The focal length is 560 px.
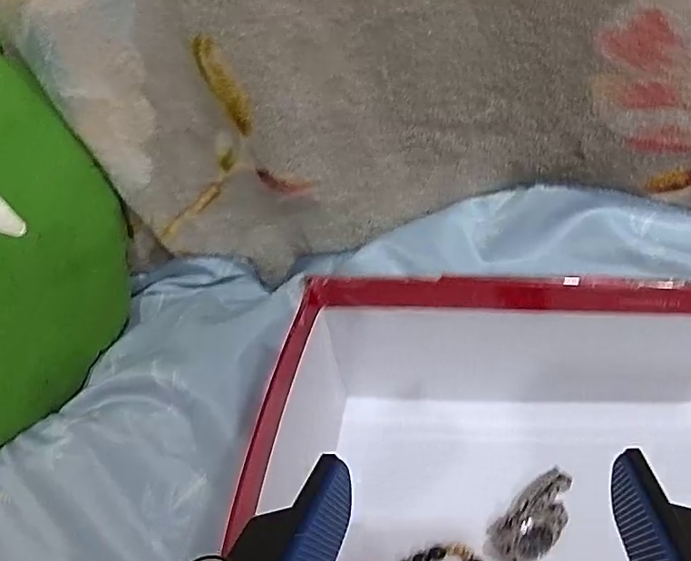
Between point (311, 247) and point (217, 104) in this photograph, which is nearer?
point (217, 104)

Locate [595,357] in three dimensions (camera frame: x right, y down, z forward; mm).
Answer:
(126, 39, 261)

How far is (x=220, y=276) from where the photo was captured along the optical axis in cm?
43.7

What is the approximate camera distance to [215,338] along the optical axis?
1.128 ft

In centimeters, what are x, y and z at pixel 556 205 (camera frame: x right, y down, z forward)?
(12.9, -4.8, 32.7)

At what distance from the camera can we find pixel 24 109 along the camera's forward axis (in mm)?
345

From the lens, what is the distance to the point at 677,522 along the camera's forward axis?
7.7 cm

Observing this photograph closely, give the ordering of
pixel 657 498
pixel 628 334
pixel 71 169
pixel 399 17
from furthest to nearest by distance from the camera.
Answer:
pixel 71 169 > pixel 399 17 > pixel 628 334 > pixel 657 498

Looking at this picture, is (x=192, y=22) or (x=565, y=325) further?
(x=192, y=22)

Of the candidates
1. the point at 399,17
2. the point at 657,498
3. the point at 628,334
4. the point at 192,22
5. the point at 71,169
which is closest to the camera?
the point at 657,498

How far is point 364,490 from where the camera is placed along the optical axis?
0.271m

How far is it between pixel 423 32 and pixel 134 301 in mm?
296

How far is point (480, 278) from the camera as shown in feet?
0.818

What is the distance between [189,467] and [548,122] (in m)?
0.285

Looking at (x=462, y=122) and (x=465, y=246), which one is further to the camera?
(x=465, y=246)

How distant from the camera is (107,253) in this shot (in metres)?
0.388

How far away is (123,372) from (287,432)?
18.0cm

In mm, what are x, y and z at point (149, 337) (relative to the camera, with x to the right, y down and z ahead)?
(-142, 38, 381)

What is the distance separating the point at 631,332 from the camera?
0.803 ft

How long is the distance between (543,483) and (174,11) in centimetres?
32.6

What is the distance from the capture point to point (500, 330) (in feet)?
0.857

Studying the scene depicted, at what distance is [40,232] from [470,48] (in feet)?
0.974

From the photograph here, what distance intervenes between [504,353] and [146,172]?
0.904 ft
